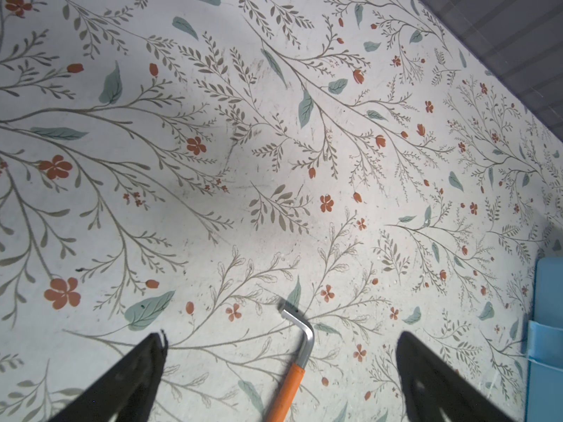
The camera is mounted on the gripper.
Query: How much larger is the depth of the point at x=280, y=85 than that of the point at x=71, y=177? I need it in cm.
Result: 7 cm
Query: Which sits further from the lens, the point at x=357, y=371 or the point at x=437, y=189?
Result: The point at x=437, y=189
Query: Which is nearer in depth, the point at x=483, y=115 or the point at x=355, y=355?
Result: The point at x=355, y=355
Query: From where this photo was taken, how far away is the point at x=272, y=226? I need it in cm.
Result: 21 cm
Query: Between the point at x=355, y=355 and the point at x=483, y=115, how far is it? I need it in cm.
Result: 39 cm
